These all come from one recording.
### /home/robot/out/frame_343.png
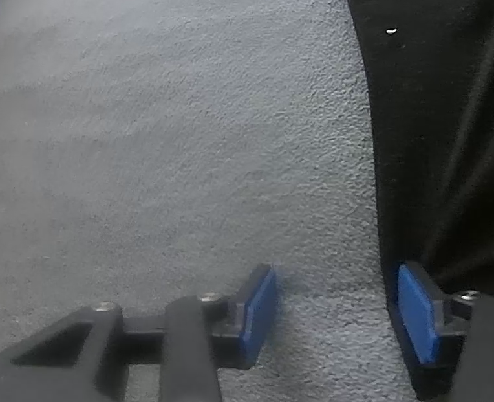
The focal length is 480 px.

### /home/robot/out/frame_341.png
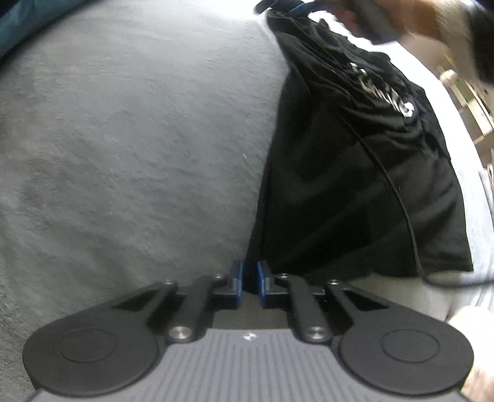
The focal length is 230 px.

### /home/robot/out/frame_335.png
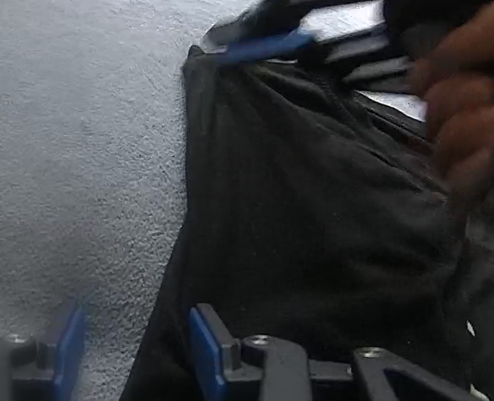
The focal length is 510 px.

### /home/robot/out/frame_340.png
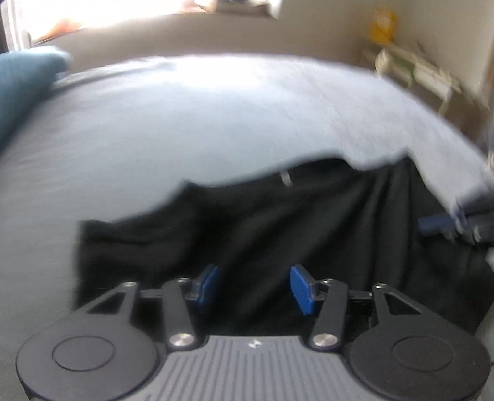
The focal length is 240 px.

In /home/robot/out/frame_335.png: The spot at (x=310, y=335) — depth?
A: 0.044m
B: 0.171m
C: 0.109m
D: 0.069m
B

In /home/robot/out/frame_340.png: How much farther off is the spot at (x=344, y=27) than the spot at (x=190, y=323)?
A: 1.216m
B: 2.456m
A

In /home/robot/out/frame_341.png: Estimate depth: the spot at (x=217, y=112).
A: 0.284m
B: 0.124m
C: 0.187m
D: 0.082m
C

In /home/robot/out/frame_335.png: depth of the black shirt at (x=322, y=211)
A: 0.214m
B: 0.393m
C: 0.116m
A

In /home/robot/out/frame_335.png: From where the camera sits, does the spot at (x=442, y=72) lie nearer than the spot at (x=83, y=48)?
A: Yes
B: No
A

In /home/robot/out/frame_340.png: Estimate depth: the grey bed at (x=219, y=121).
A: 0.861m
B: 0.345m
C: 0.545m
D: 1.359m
B

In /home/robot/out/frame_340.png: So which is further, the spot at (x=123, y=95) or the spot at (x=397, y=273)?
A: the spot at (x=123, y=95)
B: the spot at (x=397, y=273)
A

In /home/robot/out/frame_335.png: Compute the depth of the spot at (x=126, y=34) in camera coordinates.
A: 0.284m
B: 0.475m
A

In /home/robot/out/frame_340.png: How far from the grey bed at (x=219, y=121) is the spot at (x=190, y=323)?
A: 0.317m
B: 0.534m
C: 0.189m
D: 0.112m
A

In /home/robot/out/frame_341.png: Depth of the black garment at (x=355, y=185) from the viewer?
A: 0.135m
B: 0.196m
B

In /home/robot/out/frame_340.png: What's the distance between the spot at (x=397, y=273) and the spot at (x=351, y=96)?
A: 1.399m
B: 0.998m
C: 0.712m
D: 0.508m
D

